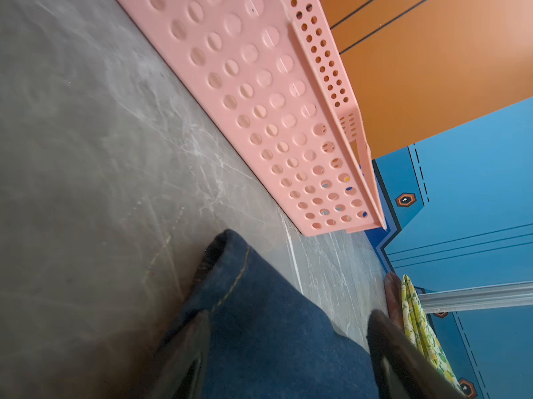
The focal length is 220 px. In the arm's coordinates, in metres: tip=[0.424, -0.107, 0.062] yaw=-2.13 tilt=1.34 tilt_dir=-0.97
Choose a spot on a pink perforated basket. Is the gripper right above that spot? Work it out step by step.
Pink perforated basket: at (252, 56)
Spot straight below the gripper: (205, 333)
Offset right in the image ≈ -0.050 m (as if seen from straight overhead; perspective puts the point's pixel right of the landing spot)
Offset up in the image ≈ 0.121 m
Image right, in the arm's axes = (cos(yaw), sin(yaw)) = (cos(-2.13), sin(-2.13)) = (-0.531, -0.848)
Image up, in the arm's axes = (-sin(yaw), cos(yaw)) = (0.848, -0.531)
Move = offset right · image right + offset up · image up = -0.050 · (-0.531, -0.848) + 0.121 · (0.848, -0.531) = (0.129, -0.022) m
Target = tip + move = (0.424, -0.107) + (0.129, -0.022) = (0.553, -0.129) m
Length of the move = √(0.129² + (-0.022)²) = 0.131 m
Lined up (within 0.02 m)? 0.131 ≥ 0.02, so no
